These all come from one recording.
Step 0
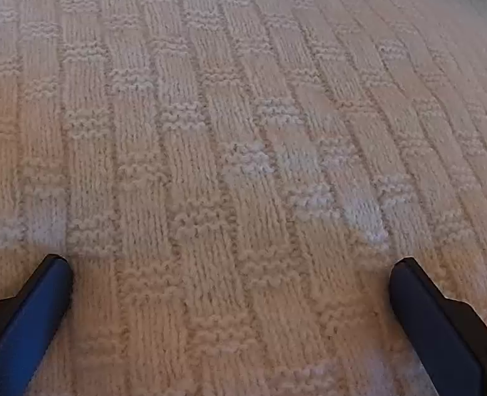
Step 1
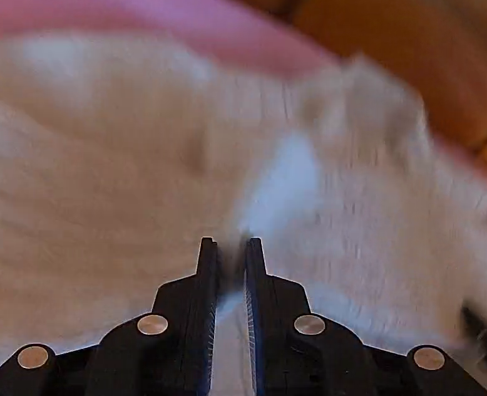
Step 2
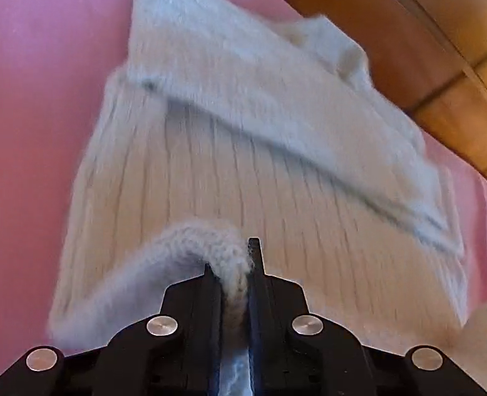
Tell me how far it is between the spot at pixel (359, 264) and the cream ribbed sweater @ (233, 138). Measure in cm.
about 14.4 cm
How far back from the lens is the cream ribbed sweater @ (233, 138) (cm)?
about 26.4 cm
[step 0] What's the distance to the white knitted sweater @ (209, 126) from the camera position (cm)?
about 12.1 cm
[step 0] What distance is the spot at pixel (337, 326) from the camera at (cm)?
about 9.9 cm
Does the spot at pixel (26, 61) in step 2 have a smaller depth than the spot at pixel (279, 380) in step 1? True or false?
false
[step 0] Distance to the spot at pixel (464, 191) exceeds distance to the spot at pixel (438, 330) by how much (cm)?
about 4.8 cm
